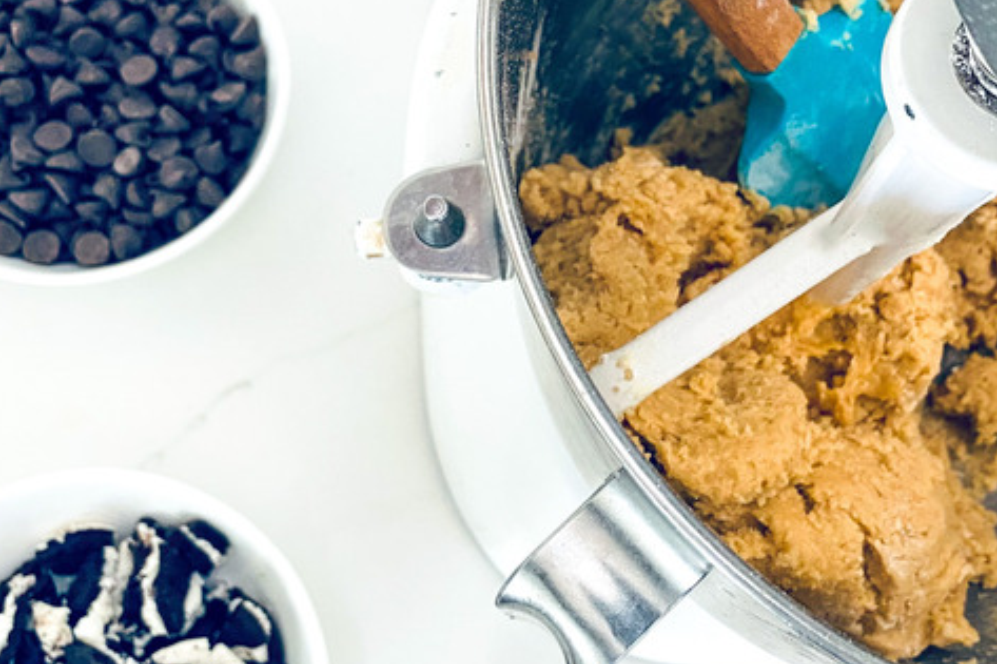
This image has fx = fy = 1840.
Question: Width of the mixing bowl handle at x=603, y=578 please.
A: 0.259 metres
B: 0.034 metres
C: 0.132 metres
D: 0.067 metres
Answer: B

Question: Depth-wise, the small white bowl of chocolate chips at x=70, y=102 or the mixing bowl handle at x=603, y=578: which comes first?
A: the mixing bowl handle
B: the small white bowl of chocolate chips
Answer: A

Question: Compute the depth of the spatula head at x=816, y=110 in camera coordinates.
A: 0.325 metres
B: 0.762 metres
C: 0.497 metres
Answer: C

